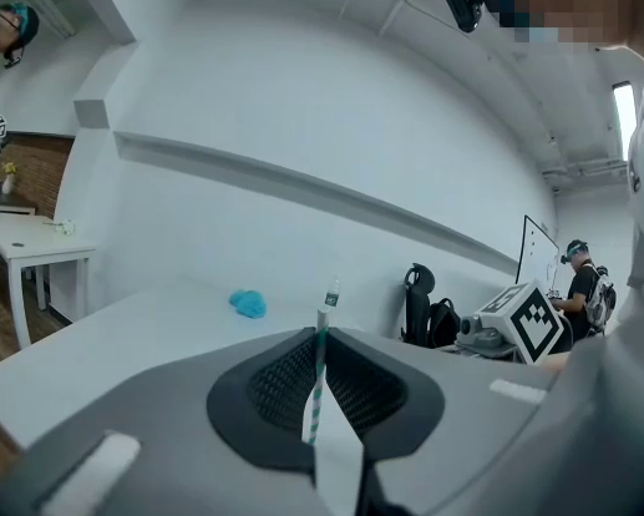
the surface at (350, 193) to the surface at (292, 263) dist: 0.595 m
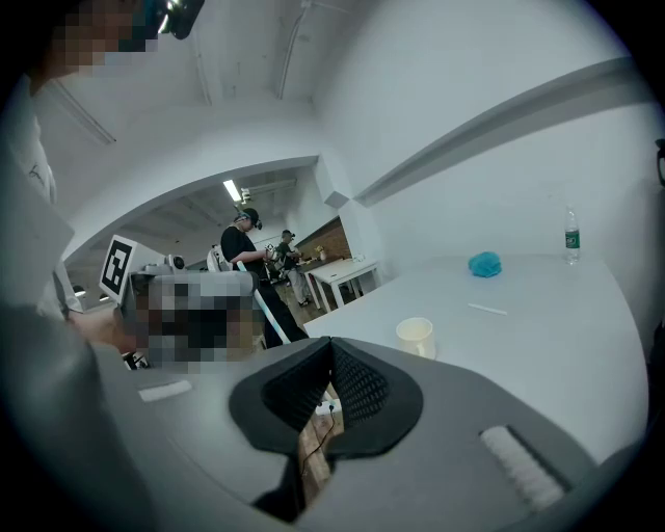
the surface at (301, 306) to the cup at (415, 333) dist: 2.947 m
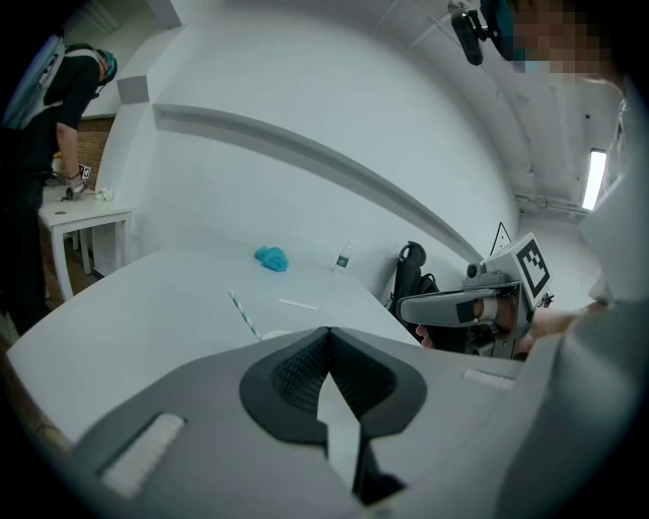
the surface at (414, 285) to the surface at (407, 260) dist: 0.247 m
